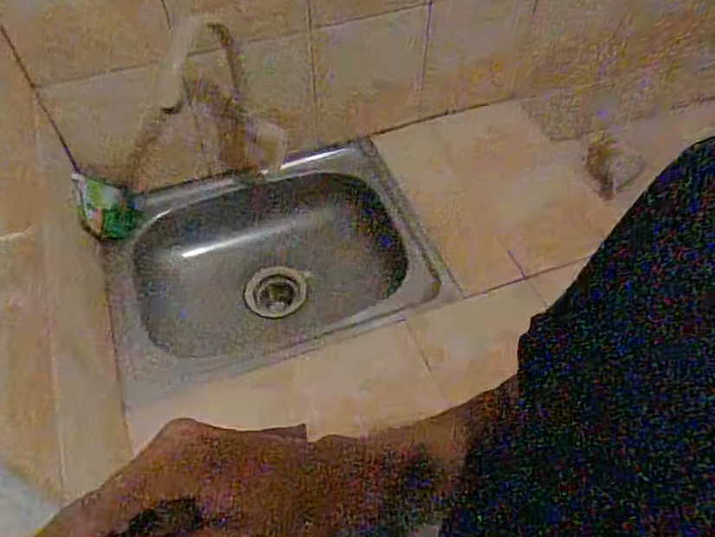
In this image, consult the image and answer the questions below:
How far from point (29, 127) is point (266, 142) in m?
0.347

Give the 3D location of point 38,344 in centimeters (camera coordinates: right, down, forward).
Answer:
(-46.4, 11.0, 88.1)

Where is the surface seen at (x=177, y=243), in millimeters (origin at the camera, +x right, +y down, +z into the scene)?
(-304, -42, 1021)

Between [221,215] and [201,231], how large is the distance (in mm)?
44

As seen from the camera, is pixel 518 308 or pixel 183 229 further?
pixel 183 229

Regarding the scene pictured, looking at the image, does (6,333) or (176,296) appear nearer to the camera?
(6,333)

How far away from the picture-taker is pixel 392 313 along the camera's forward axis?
0.892 metres

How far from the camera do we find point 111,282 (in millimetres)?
981

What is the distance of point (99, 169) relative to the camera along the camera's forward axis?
0.936 m

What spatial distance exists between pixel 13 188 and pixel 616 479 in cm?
85.0

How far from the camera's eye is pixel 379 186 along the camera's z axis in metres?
1.056

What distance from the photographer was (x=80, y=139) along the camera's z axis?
2.909 feet

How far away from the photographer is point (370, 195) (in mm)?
1050

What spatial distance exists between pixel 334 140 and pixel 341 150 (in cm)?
2.7

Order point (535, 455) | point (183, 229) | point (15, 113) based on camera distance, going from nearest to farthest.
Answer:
point (535, 455)
point (15, 113)
point (183, 229)

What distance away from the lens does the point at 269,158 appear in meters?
1.038

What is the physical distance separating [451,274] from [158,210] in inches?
19.15

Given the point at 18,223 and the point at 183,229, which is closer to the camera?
the point at 18,223

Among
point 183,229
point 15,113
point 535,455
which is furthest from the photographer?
point 183,229

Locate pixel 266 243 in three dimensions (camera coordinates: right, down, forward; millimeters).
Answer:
(-161, -43, 1066)

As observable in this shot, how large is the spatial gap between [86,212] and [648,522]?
2.711 feet

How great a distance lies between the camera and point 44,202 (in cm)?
90.9

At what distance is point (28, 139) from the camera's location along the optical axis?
2.792 feet
